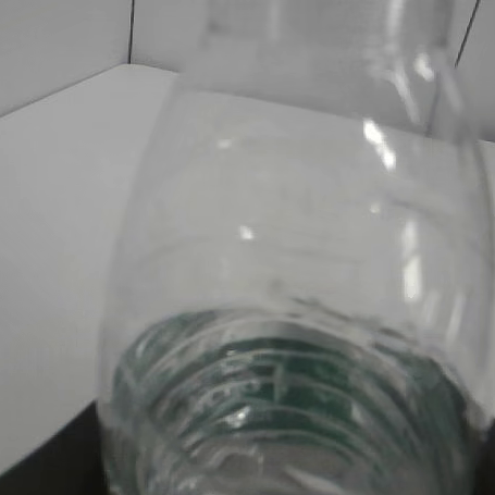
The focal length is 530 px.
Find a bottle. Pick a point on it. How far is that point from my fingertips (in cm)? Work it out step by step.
Where the fingertips would meet: at (279, 401), depth ≈ 12.0 cm
Bottle: at (262, 272), depth ≈ 30.4 cm
Forward = object depth − fingertip depth = 30.4 − 12.0 = 18.4 cm
Right of the fingertips ≈ -0.5 cm
Down from the fingertips ≈ -1.9 cm
Total distance = √(forward² + right² + down²) = √(18.4² + (-0.5)² + (-1.9)²) = 18.5 cm
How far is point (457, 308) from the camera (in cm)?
31.2
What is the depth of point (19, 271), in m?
0.269
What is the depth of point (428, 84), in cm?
62.5
